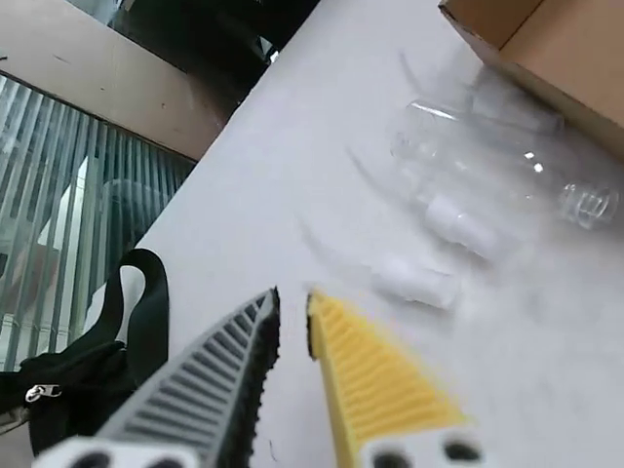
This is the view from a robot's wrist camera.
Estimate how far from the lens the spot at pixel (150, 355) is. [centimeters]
About 42.3cm
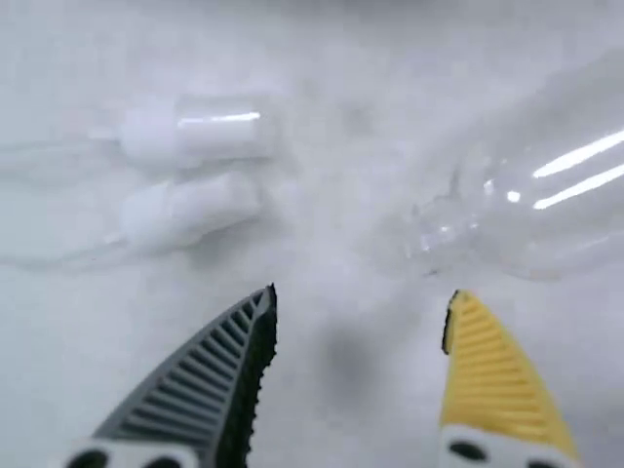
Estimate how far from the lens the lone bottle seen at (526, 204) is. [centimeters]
About 13.1cm
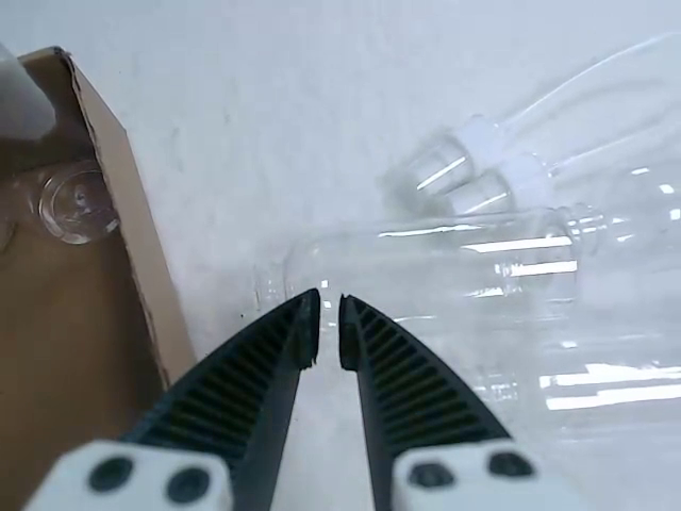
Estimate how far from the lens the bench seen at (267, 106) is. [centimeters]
About 23.2cm
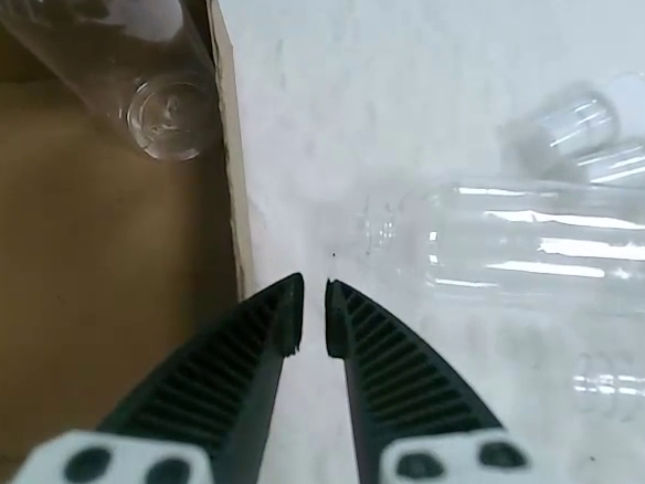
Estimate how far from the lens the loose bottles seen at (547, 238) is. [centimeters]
About 18.5cm
